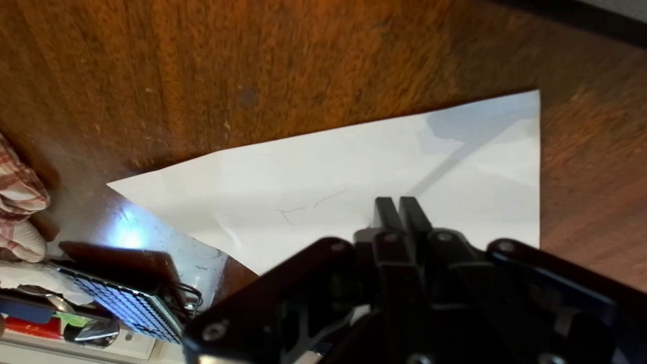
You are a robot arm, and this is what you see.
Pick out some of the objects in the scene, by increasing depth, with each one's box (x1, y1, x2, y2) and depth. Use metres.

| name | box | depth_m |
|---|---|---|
| white paper sheet | [109, 91, 540, 275] | 0.207 |
| red plaid cloth | [0, 134, 50, 262] | 0.287 |
| black keyboard | [52, 262, 182, 344] | 0.526 |
| white paper sheet | [0, 260, 94, 305] | 0.542 |

